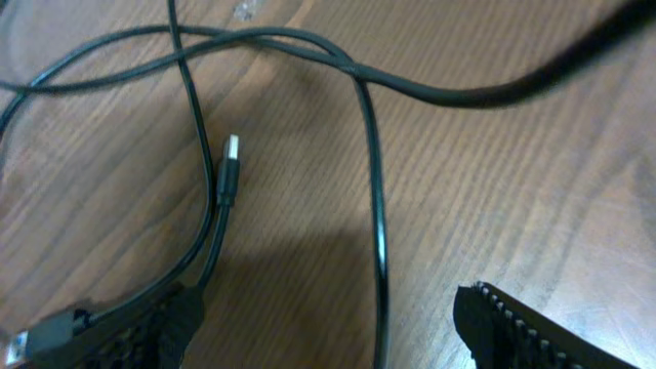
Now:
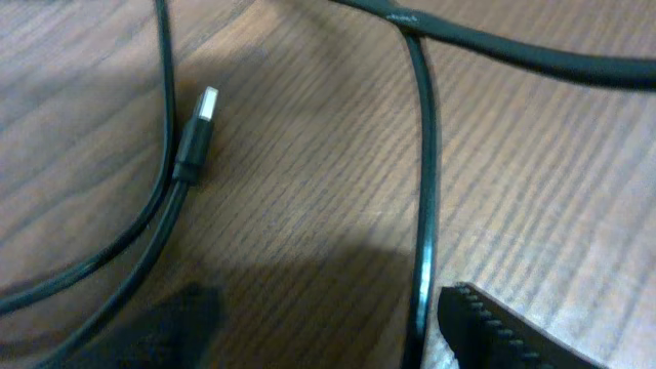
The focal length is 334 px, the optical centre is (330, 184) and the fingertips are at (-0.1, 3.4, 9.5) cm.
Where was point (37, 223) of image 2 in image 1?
[130, 251]
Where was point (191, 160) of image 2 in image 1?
[227, 190]
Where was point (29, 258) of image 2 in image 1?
[129, 275]
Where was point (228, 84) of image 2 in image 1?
[245, 127]
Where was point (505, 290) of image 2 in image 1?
[469, 250]
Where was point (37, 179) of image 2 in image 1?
[125, 220]
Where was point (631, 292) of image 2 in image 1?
[567, 238]
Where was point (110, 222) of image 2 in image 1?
[178, 243]
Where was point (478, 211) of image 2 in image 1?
[443, 195]
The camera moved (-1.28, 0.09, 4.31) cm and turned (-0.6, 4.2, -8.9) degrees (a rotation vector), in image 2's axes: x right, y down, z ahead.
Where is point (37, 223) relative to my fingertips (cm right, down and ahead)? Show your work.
Same point in image 1: (130, 251)
Lens distortion: small
With the camera's turn undone = (130, 251) rotated by (0.6, -4.2, 8.9) degrees = (87, 215)
Shift in x = 87 - 37 = 50 px
Pixels from centre = 87 - 330 = -243 px
Depth = (focal length · move right - pixels from centre · move ahead) / shift = (334 · (-1.28) - (-243) · 4.31) / 50 = (-427.52 - (-1047.33)) / 50 = 619.81 / 50 = 12.4 cm
Right of the camera ≈ -11.1 cm
Down from the camera ≈ 1.5 cm
From the fingertips = (right, down, depth) - fingertips = (-11.1, 1.5, 12.4) - (-0.1, 3.4, 9.5) = (-11.0, -1.9, 2.9) cm
Is that point where the fingertips would close? no
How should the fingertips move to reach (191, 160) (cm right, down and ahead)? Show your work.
Same point in image 1: (227, 190)
Lens distortion: small
With the camera's turn undone = (227, 190) rotated by (0.6, -4.2, 8.9) degrees = (200, 168)
Shift in x = 200 - 191 = 9 px, too small to triangulate
Estimated depth ≈ 12.0 cm
Right of the camera = (x - centre x) · depth / focal length = (191 - 330) · 12.0 / 334 = -5.0 cm
Down from the camera = (y - centre y) · depth / focal length = (160 - 184) · 12.0 / 334 = -0.9 cm
From the fingertips = (right, down, depth) - fingertips = (-5.0, -0.9, 12.0) - (-0.1, 3.4, 9.5) = (-4.9, -4.3, 2.5) cm
Is that point where the fingertips would close? no
